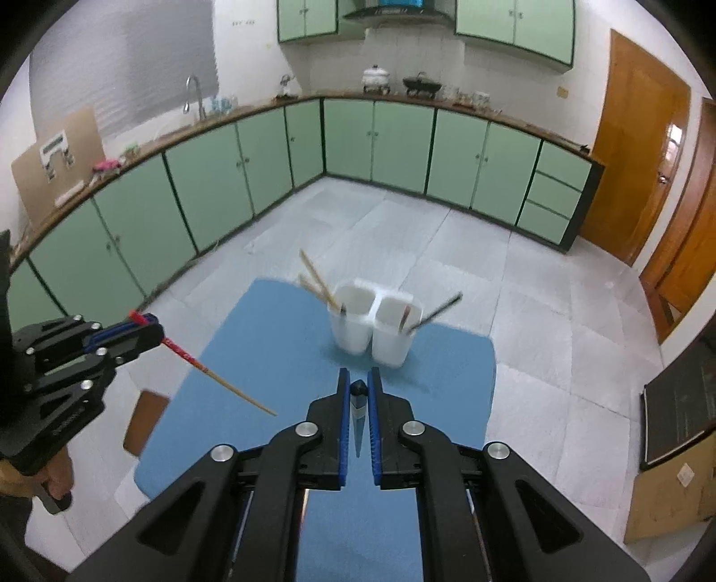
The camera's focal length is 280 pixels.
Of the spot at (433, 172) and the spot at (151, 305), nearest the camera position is the spot at (151, 305).
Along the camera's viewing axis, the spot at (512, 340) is 1.15 m out.
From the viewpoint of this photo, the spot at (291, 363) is 0.51 m away.
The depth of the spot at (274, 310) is 0.60 m.
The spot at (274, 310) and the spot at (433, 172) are 1.72 m apart.
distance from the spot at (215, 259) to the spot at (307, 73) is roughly 2.15 m
